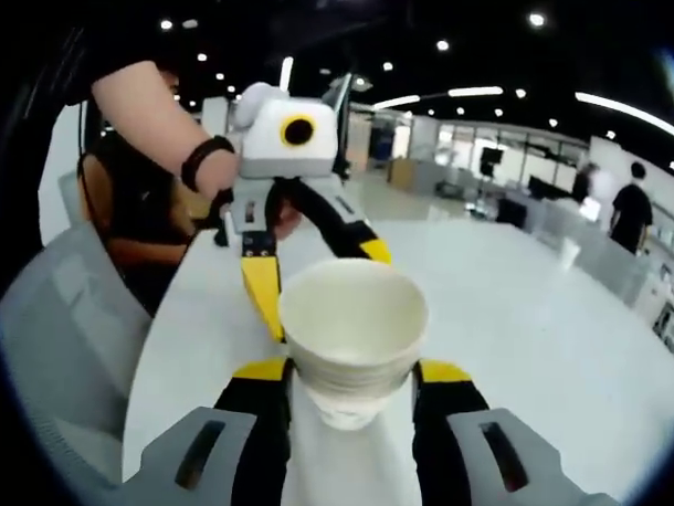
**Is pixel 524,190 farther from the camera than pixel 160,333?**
yes

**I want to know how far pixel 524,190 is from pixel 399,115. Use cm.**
Roughly 331.4cm in a straight line.

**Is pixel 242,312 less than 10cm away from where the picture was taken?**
no

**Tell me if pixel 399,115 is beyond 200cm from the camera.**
yes

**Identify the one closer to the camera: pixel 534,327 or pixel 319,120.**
I'd say pixel 319,120.

